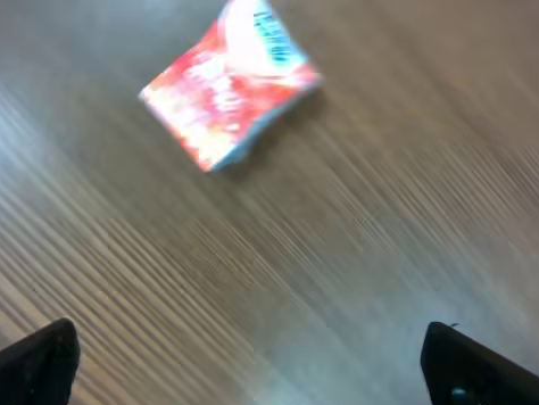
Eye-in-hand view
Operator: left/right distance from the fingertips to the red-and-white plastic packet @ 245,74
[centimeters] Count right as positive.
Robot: -0.3
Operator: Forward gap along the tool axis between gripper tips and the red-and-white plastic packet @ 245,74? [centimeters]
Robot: 10.6
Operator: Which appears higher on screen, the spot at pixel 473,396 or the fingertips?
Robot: the fingertips
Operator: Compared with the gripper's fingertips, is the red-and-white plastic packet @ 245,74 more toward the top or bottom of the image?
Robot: top
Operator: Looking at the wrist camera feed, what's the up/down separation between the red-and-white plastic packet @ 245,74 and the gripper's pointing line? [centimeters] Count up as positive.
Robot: 5.5
